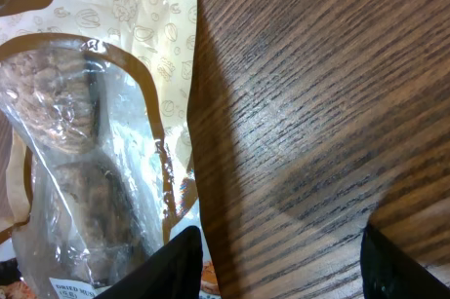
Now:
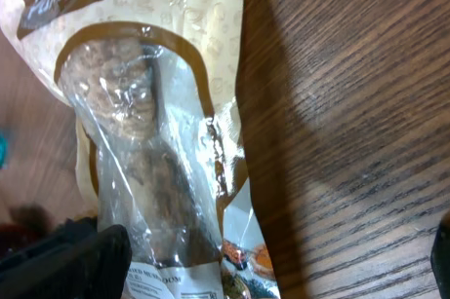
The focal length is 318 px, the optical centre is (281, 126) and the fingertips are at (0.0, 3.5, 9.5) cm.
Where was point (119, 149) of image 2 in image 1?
[52, 162]
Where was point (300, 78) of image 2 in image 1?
[236, 74]
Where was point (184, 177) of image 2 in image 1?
[127, 195]
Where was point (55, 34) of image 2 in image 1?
out of view
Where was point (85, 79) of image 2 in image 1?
[14, 87]
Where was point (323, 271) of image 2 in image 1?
[275, 274]
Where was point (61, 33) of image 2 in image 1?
out of view
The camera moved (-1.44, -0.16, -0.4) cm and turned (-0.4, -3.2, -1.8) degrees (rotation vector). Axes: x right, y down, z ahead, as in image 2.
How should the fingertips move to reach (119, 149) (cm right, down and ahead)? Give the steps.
Same point in image 1: (52, 162)
Lens distortion: small
With the camera's turn undone = (52, 162) rotated by (0.4, 3.2, 1.8) degrees = (77, 152)
Disparity in x = 77 - 119 = -42 px
Pixels from centre = 77 - 281 = -204 px
Depth = (focal length × move right - pixels from centre × move ahead) / disparity = (318 × (-1.44) - (-204) × (-0.4)) / (-42) = (-457.92 - 81.6) / (-42) = -539.52 / (-42) = 12.8 cm
Right of the camera = (x - centre x) × depth / focal length = (119 - 281) × 12.8 / 318 = -6.5 cm
Down from the camera = (y - centre y) × depth / focal length = (149 - 126) × 12.8 / 318 = 0.9 cm
From the fingertips = (right, down, depth) - fingertips = (-6.5, 0.9, 12.8) - (0.0, 3.5, 9.5) = (-6.5, -2.6, 3.3) cm
Between the fingers? no
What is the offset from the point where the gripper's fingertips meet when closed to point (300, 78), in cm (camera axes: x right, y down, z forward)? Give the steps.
Same point in image 1: (236, 74)
Lens distortion: small
With the camera's turn undone = (236, 74) rotated by (0.4, 3.2, 1.8) degrees = (256, 71)
Disparity in x = 256 - 300 = -44 px
Pixels from centre = 256 - 281 = -25 px
Depth = (focal length × move right - pixels from centre × move ahead) / disparity = (318 × (-1.44) - (-25) × (-0.4)) / (-44) = (-457.92 - 10) / (-44) = -467.92 / (-44) = 10.6 cm
Right of the camera = (x - centre x) × depth / focal length = (300 - 281) × 10.6 / 318 = 0.6 cm
Down from the camera = (y - centre y) × depth / focal length = (78 - 126) × 10.6 / 318 = -1.6 cm
From the fingertips = (right, down, depth) - fingertips = (0.6, -1.6, 10.6) - (0.0, 3.5, 9.5) = (0.6, -5.1, 1.1) cm
Between the fingers? no
